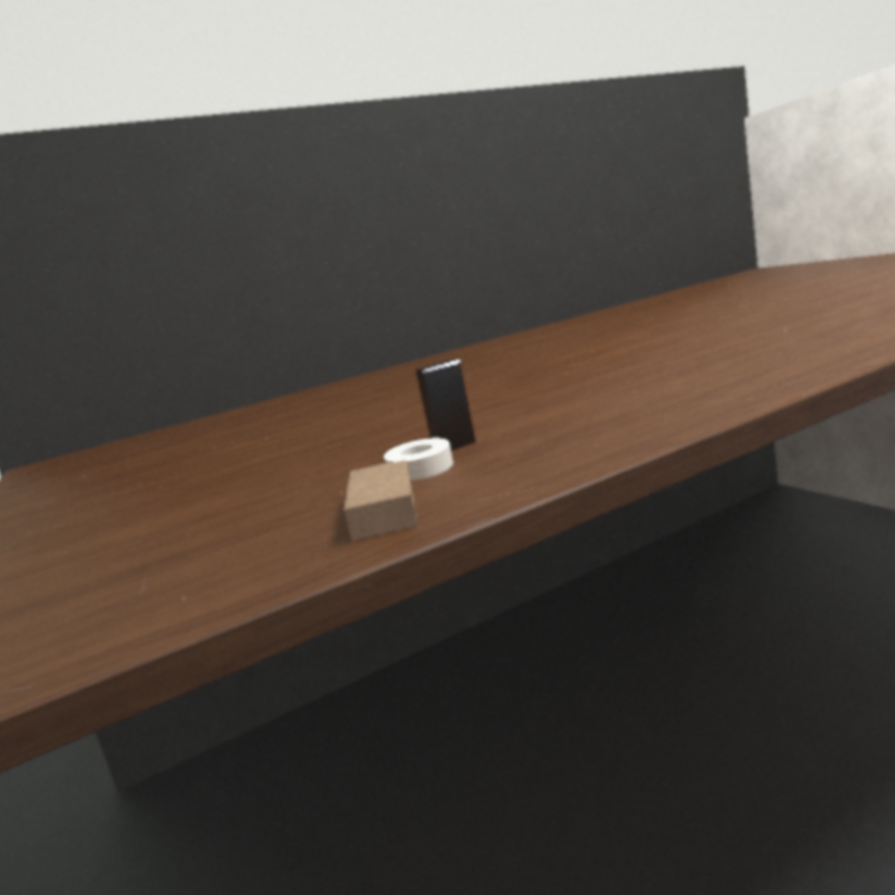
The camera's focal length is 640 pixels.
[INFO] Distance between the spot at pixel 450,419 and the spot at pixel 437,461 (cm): 7 cm
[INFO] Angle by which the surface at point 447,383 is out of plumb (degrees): 0 deg
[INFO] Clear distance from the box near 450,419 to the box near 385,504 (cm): 8 cm
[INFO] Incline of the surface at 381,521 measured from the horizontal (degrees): 90 deg
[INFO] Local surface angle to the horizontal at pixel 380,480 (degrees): 0 deg
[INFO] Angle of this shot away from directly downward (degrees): 75 deg
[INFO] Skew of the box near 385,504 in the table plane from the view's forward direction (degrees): 3 deg
